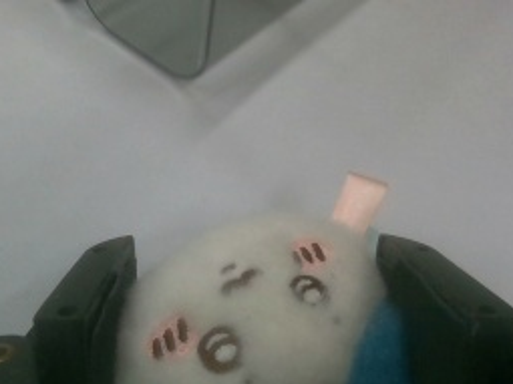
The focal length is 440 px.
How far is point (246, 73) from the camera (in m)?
0.169
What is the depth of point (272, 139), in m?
0.155
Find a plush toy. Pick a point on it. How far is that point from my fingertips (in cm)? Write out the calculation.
Where the fingertips would meet: at (250, 270), depth ≈ 11.4 cm
Plush toy: at (262, 382), depth ≈ 7.2 cm
Forward = object depth - fingertip depth = 7.2 - 11.4 = -4.2 cm
Right of the fingertips ≈ -0.2 cm
Down from the fingertips ≈ 1.6 cm
Distance = √(forward² + right² + down²) = √((-4.2)² + (-0.2)² + 1.6²) = 4.5 cm
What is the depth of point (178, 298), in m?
0.082
